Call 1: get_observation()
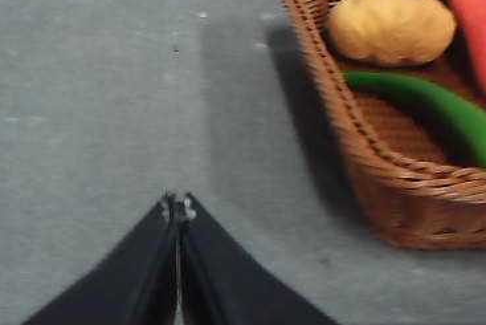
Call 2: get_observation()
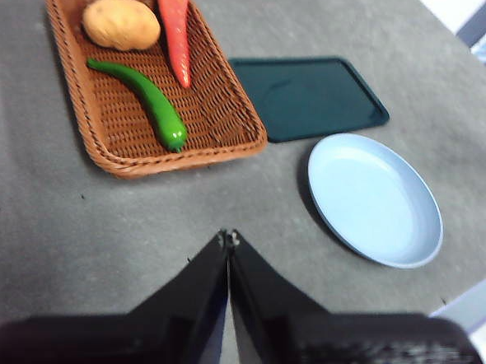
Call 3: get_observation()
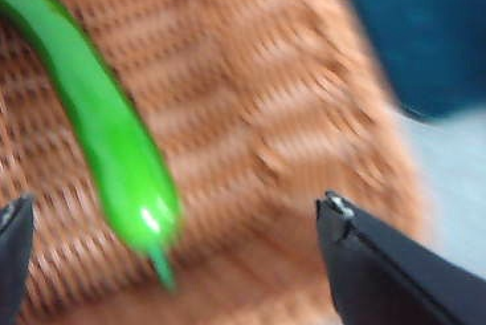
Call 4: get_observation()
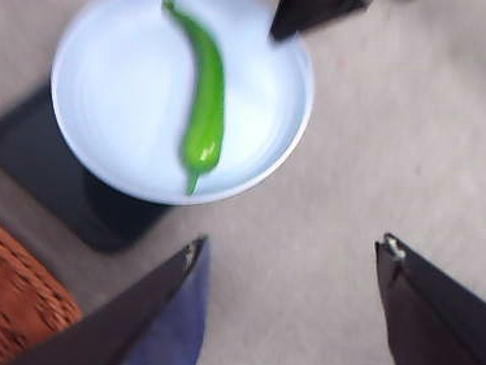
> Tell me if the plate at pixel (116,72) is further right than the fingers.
no
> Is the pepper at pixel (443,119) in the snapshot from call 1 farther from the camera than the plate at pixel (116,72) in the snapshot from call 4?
no
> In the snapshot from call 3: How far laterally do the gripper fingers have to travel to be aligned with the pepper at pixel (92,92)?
3.3 cm left
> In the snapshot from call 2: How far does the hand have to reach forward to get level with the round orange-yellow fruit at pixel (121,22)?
36.7 cm
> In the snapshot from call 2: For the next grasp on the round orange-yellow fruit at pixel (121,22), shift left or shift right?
left
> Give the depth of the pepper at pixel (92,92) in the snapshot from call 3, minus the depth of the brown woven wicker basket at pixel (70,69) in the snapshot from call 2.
-14.9 cm
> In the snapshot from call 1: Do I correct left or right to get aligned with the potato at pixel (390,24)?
right
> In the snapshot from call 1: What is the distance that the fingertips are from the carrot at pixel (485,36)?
39.5 cm
